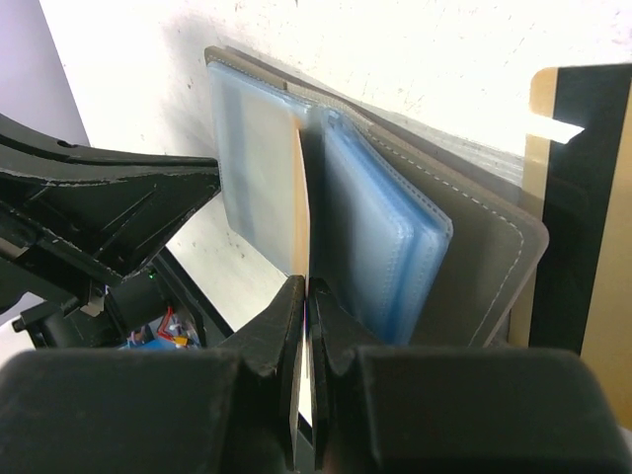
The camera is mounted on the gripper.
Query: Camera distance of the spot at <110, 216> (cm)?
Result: 20.1 centimetres
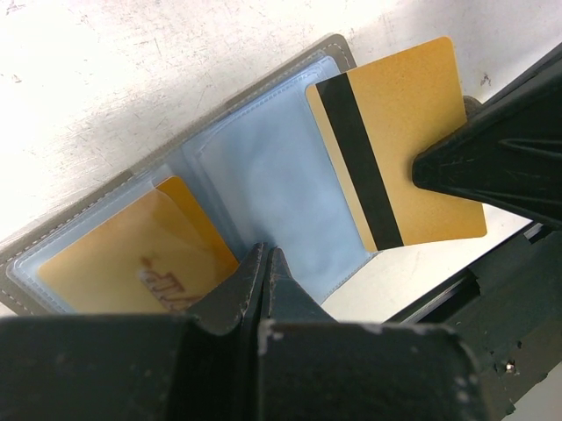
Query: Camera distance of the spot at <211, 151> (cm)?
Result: 13.0 centimetres
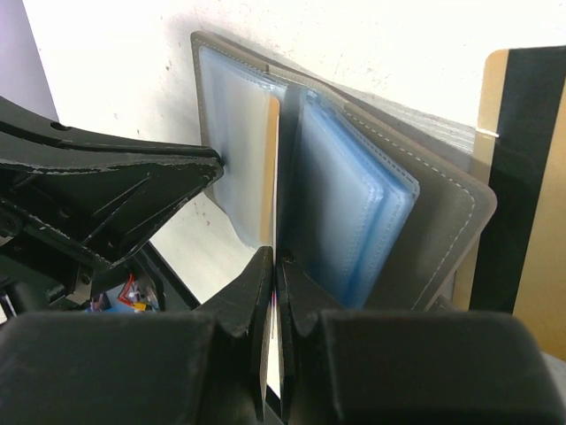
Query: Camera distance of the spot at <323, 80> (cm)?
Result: 13.3 centimetres
